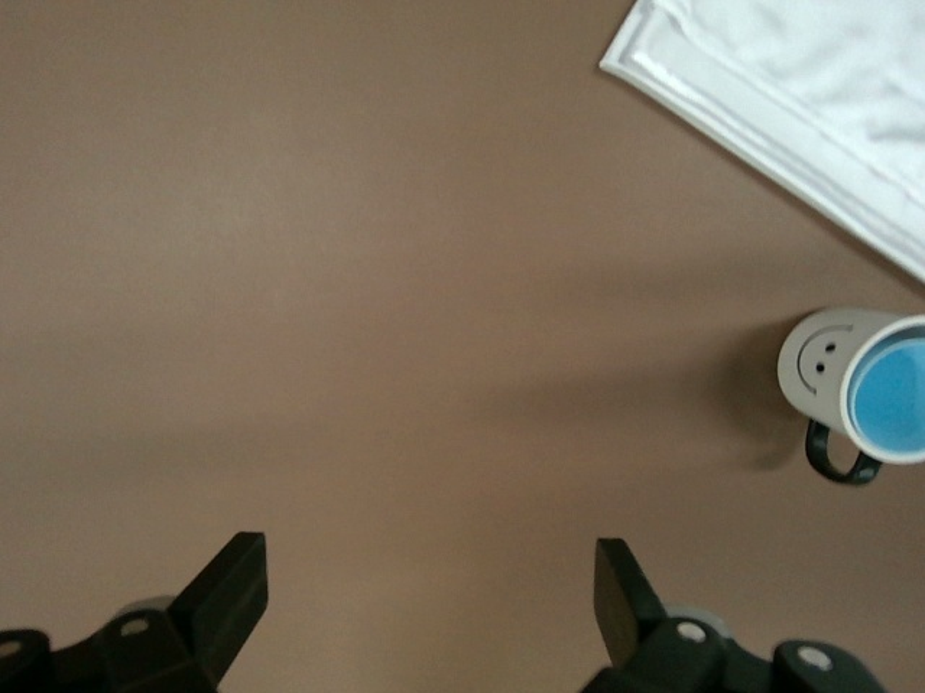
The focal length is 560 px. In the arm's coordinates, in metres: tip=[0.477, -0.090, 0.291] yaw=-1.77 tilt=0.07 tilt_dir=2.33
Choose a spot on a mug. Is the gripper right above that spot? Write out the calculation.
Mug: pixel (814, 361)
Going straight down, the gripper lands at: (469, 374)
Gap right in the image ≈ 0.270 m
Gap up in the image ≈ 0.010 m
Image right, in the arm's axes = (cos(yaw), sin(yaw)) = (cos(-1.77), sin(-1.77)) = (-0.198, -0.980)
Image up, in the arm's axes = (-sin(yaw), cos(yaw)) = (0.980, -0.198)
Move = gap right * image right + gap up * image up = 0.270 * (-0.198, -0.980) + 0.010 * (0.980, -0.198) = (-0.044, -0.267) m
New position = tip + move = (0.477, -0.090) + (-0.044, -0.267) = (0.433, -0.357) m
Distance to move = sqrt((-0.044)^2 + (-0.267)^2) = 0.271 m
Lined up (within 0.02 m)? 0.271 >= 0.02, so no
